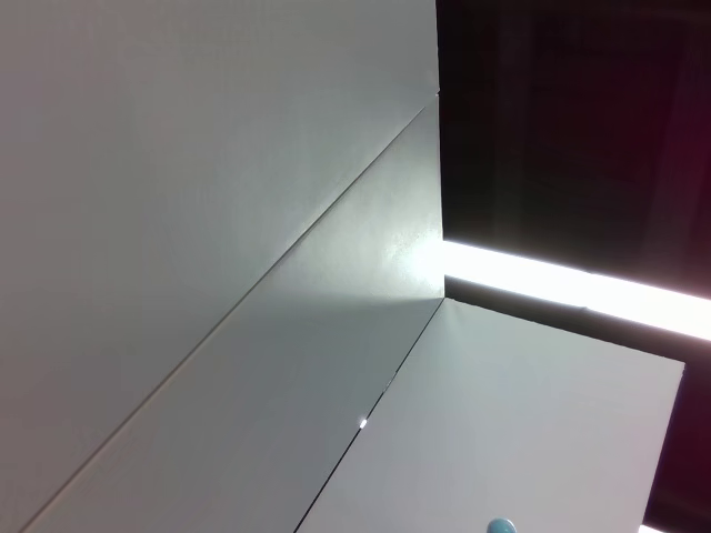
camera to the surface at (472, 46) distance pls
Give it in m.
2.58 meters.
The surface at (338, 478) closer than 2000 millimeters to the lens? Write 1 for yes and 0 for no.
1
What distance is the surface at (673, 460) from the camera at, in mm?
2920 millimeters.
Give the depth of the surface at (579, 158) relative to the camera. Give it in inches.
101 inches.
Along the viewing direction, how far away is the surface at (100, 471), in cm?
56 centimeters.
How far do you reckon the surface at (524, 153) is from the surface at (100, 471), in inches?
95 inches.
